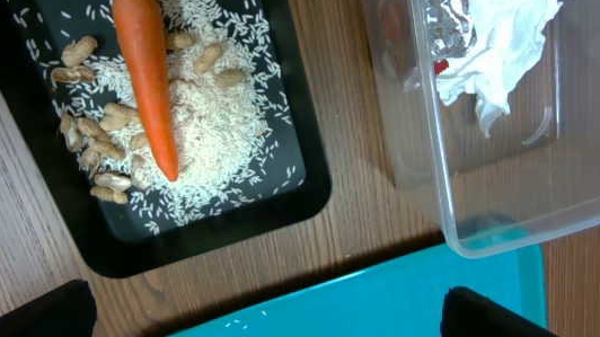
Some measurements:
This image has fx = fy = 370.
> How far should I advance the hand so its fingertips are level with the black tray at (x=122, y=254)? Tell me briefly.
The black tray at (x=122, y=254): 16.0 centimetres.
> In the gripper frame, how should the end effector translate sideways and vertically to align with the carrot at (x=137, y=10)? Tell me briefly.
It's 8.3 centimetres to the left and 6.2 centimetres up.
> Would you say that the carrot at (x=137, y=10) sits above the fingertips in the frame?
Yes.
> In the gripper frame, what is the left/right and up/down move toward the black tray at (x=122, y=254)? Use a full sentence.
Move the gripper 11.6 centimetres to the left and 11.4 centimetres down.
